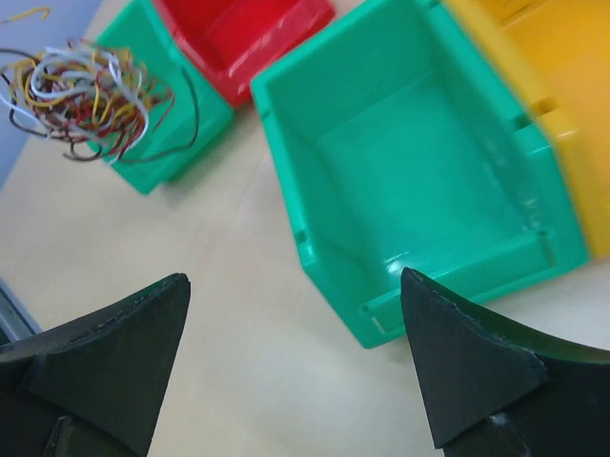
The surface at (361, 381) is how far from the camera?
about 237 millimeters
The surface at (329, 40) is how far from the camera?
about 229 millimeters
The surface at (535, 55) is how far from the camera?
about 234 millimeters
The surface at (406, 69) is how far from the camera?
about 259 millimeters
